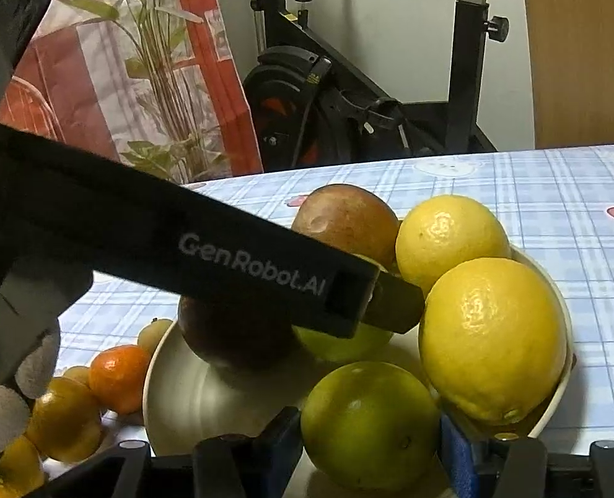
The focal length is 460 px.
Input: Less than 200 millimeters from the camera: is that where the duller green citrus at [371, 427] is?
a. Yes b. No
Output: a. Yes
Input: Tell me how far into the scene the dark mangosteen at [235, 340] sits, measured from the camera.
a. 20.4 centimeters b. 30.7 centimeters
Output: a. 20.4 centimeters
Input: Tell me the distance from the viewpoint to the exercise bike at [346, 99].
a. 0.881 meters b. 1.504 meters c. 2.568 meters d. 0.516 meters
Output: a. 0.881 meters
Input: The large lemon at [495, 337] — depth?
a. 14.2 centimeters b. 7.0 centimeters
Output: a. 14.2 centimeters
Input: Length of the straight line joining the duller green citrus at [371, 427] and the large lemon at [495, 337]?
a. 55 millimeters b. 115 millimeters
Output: a. 55 millimeters
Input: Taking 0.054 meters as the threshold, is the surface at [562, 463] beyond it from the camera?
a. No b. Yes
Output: b. Yes
